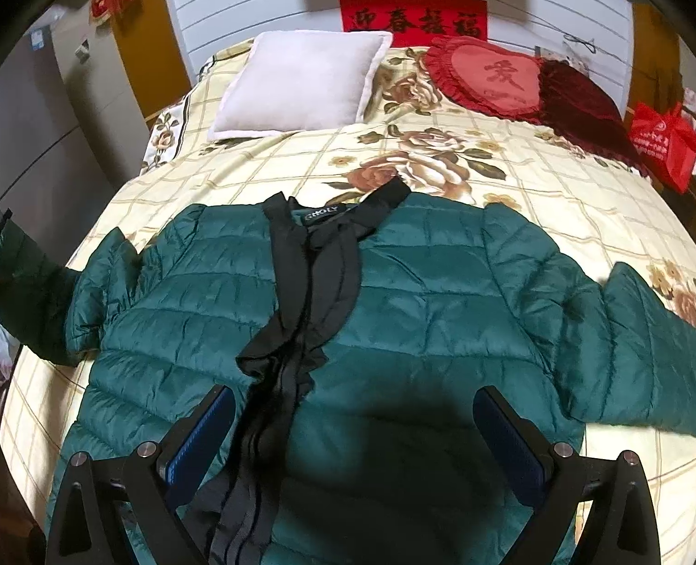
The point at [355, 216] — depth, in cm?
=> The depth is 26.6 cm.
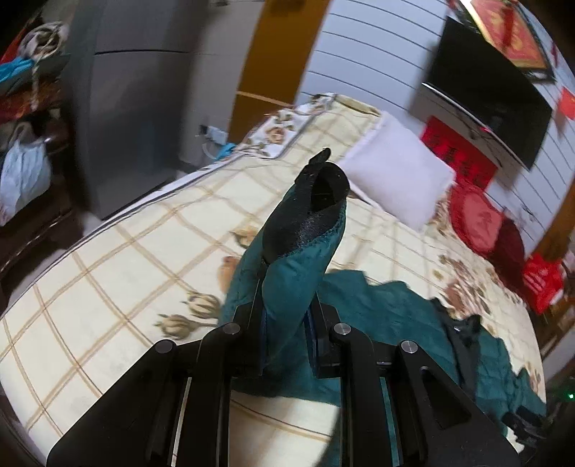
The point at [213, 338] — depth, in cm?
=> The depth is 6.8 cm.
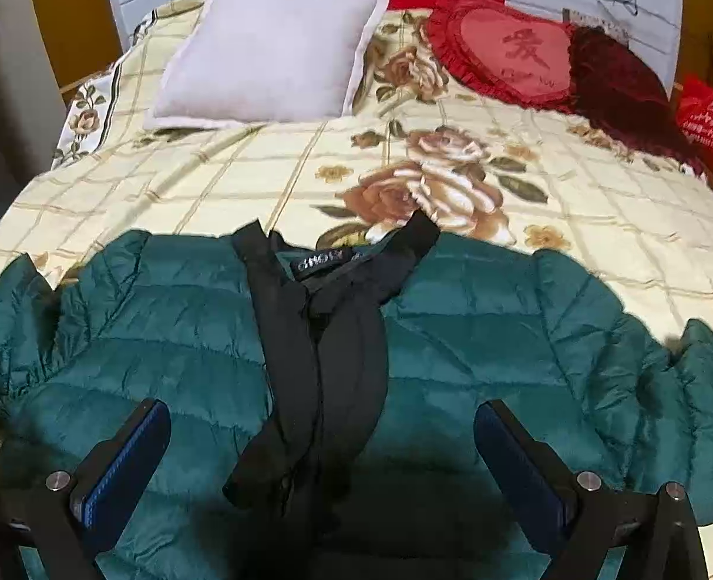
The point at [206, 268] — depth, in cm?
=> The depth is 27.2 cm.
